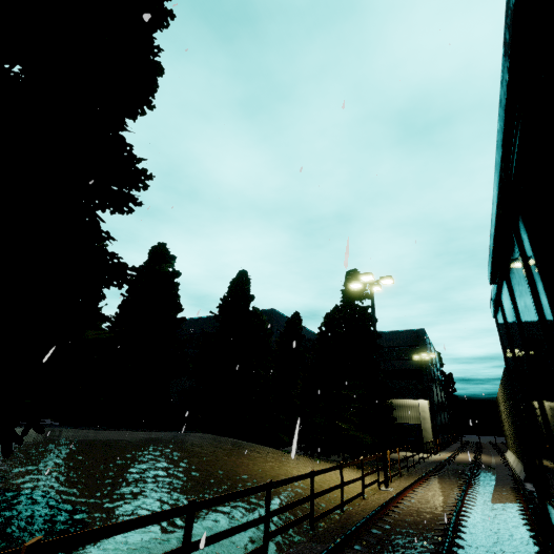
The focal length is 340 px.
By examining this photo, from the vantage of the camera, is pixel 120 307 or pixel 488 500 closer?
pixel 488 500

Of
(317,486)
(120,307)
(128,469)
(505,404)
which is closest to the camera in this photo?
(128,469)

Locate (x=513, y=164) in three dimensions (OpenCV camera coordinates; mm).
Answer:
(2094, -1005, 2845)

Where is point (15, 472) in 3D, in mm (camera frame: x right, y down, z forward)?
(-6857, 5078, 9433)

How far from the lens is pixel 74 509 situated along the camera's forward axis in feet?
25.0

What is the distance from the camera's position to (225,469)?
13815 millimetres

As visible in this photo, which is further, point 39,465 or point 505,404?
point 505,404

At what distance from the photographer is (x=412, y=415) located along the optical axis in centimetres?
3876

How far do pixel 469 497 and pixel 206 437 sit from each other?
14.5 meters

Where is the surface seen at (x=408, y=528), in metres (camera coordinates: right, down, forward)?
(3.67, 6.90, 9.69)

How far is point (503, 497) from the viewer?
14532mm

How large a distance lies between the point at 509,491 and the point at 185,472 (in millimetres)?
14634

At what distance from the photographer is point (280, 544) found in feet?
27.4

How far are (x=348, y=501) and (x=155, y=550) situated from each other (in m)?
8.22

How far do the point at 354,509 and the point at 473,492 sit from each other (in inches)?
269

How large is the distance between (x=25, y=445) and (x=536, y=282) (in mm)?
15640

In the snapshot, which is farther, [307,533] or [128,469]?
[128,469]

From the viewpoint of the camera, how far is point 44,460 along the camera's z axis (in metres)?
10.9

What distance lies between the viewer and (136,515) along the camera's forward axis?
778 centimetres

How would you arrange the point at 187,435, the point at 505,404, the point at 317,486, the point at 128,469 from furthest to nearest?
1. the point at 187,435
2. the point at 317,486
3. the point at 505,404
4. the point at 128,469

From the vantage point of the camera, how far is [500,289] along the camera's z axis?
5.42 meters

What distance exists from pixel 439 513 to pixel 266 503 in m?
7.10

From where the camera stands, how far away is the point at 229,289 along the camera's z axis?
3208 centimetres
